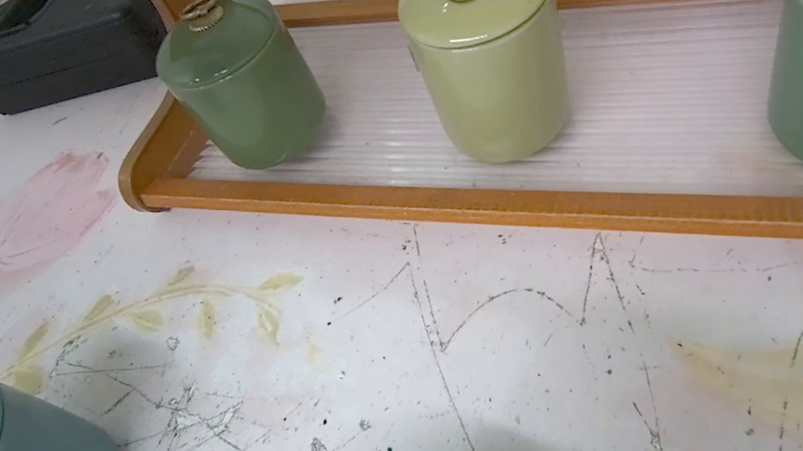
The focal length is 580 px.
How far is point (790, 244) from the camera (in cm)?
28.1
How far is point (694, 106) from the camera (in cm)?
33.5
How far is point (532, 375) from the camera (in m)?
0.276
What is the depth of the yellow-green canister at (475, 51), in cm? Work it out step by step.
Real size ≈ 7.6 cm
Edges: (413, 59), (562, 40)
Size in the image = √((562 - 413)² + (59 - 40)²) = 150 px
Depth = focal length · real size / size in the image = 580 · 7.6 / 150 = 29.4 cm
